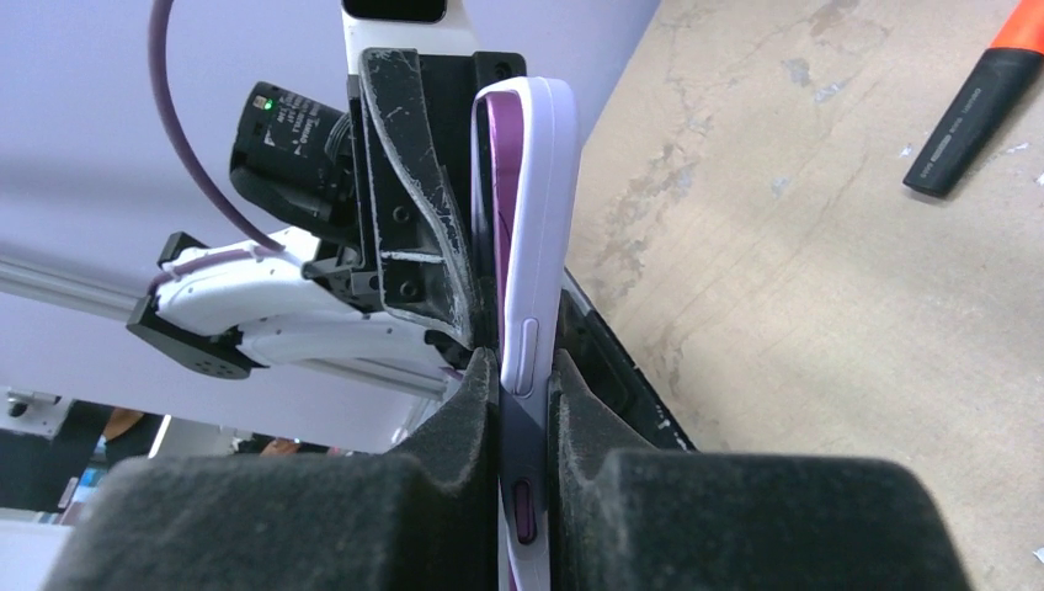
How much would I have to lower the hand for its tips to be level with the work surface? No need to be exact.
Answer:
9 inches
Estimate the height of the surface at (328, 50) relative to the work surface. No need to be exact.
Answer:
12 inches
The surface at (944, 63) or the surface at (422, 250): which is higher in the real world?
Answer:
the surface at (422, 250)
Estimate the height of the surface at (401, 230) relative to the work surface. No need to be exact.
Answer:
10 inches
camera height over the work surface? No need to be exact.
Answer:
11 inches
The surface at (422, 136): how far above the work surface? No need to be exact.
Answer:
10 inches
